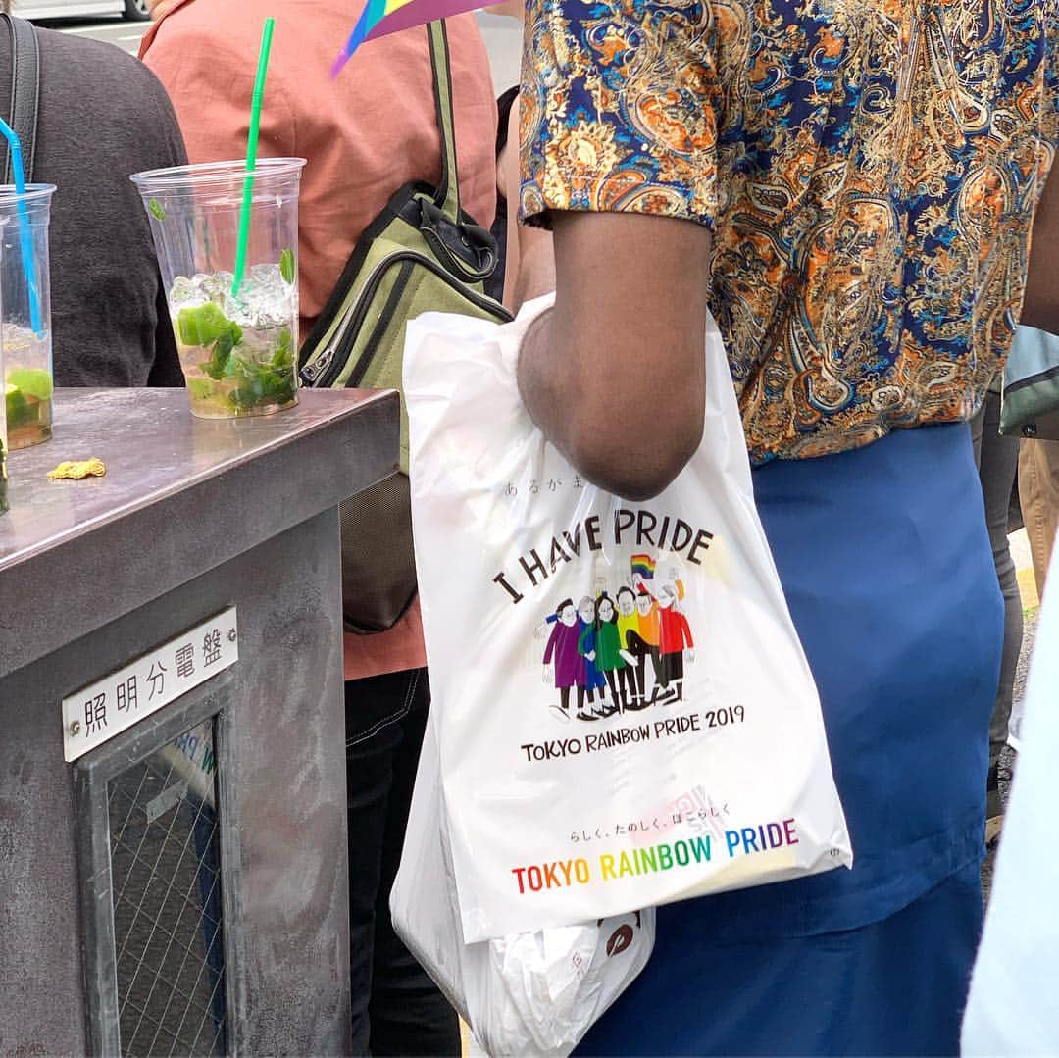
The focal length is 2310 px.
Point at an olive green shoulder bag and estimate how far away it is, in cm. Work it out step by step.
Position in the image: (372, 352)
Edges: (355, 627), (444, 25)
Size in pixels = sqrt((444 - 355)**2 + (627 - 25)**2) = 609 px
Actual size ~ 45.2 cm
Depth = focal length * actual size / size in pixels = 2310 * 45.2 / 609 = 171.4 cm
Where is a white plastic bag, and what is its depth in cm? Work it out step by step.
Position in the image: (553, 622)
Edges: (474, 320), (690, 891)
Size in pixels = sqrt((690 - 474)**2 + (891 - 320)**2) = 610 px
Actual size ~ 35.7 cm
Depth = focal length * actual size / size in pixels = 2310 * 35.7 / 610 = 135.2 cm
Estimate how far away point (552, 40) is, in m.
1.23
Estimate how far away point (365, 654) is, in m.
1.77
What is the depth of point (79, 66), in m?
1.54
